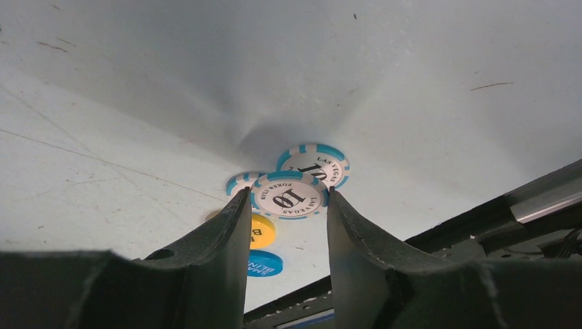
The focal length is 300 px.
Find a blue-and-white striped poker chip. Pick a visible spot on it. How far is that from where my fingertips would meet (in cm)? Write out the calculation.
Where the fingertips would meet: pixel (290, 198), depth ≈ 14.9 cm
Blue-and-white striped poker chip: pixel (318, 159), depth ≈ 15.3 cm
Forward = object depth - fingertip depth = 15.3 - 14.9 = 0.4 cm
Right of the fingertips ≈ 1.4 cm
Down from the fingertips ≈ -2.0 cm
Distance = √(forward² + right² + down²) = √(0.4² + 1.4² + (-2.0)²) = 2.5 cm
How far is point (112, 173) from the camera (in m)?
0.174
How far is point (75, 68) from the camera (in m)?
0.120
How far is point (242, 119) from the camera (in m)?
0.138
